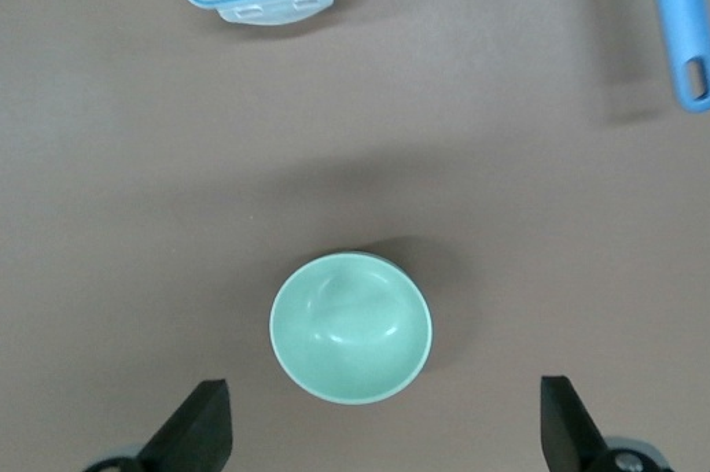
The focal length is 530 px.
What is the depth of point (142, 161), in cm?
46.4
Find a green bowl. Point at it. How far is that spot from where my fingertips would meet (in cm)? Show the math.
Where the fingertips would meet: pixel (386, 387), depth ≈ 16.4 cm
Green bowl: pixel (350, 328), depth ≈ 48.5 cm
Forward = object depth - fingertip depth = 48.5 - 16.4 = 32.1 cm
Right of the fingertips ≈ -5.3 cm
Down from the fingertips ≈ 6.3 cm
Total distance = √(forward² + right² + down²) = √(32.1² + (-5.3)² + 6.3²) = 33.1 cm
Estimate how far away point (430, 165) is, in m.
0.466
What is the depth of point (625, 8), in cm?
43.4
